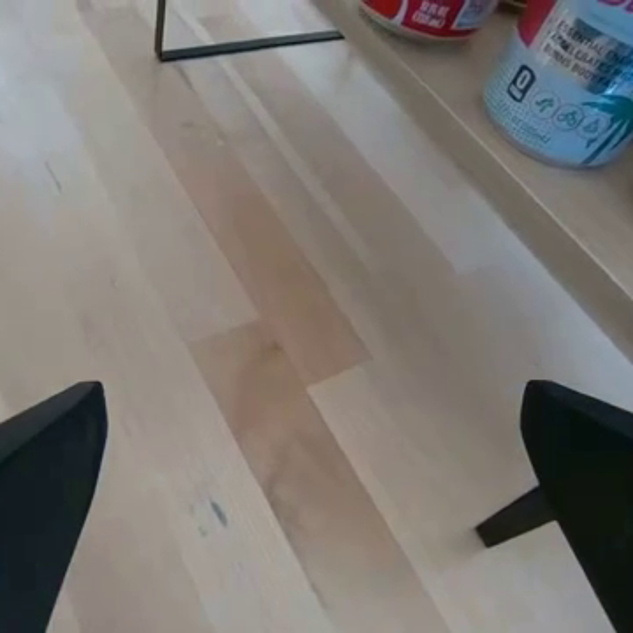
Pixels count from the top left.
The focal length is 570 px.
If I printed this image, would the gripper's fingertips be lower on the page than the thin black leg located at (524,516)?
No.
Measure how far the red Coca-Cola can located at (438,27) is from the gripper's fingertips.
Estimated at 19.3 centimeters.
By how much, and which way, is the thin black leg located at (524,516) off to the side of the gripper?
Probably 10.7 centimeters to the right.
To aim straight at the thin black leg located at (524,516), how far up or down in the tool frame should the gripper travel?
11.6 centimeters down in the tool frame.
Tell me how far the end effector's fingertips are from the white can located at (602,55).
I estimate 15.2 centimeters.
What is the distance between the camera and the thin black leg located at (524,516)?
Roughly 24.9 centimeters.
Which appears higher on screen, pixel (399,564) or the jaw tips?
The jaw tips are higher in the picture.
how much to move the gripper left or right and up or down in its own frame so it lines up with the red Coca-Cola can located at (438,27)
Move the gripper 6.3 centimeters to the right and 8.4 centimeters up.
